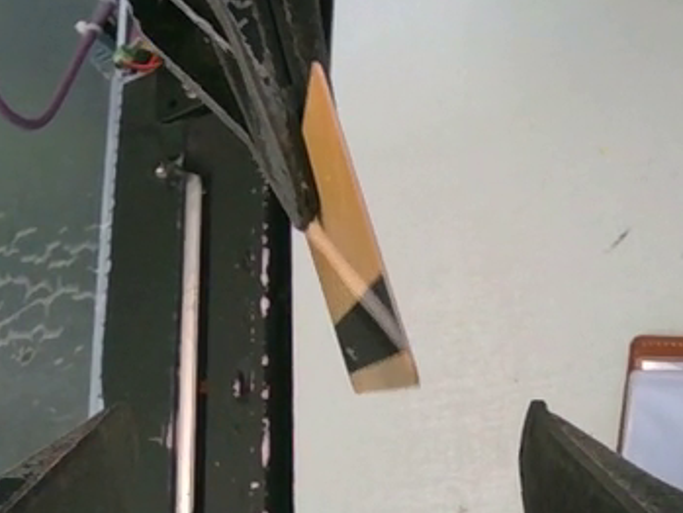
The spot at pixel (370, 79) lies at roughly 0.466 metres from the camera.
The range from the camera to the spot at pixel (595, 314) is 0.356 metres.
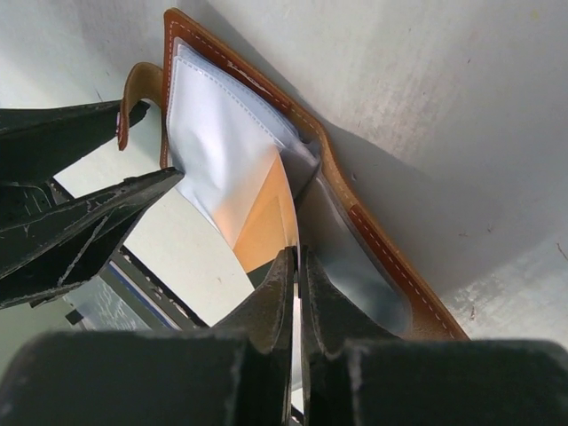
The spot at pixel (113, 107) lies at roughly 0.184 metres from the camera.
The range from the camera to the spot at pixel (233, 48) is 0.140 metres.
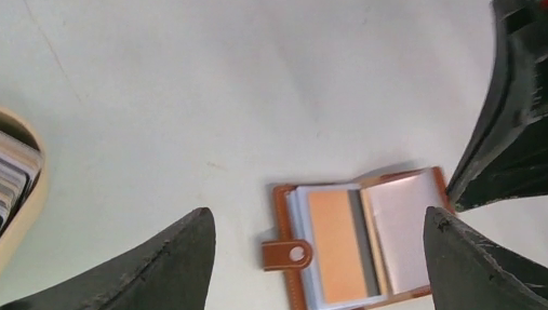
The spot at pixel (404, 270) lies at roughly 0.363 metres from the camera.
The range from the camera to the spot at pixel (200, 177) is 0.350 metres.
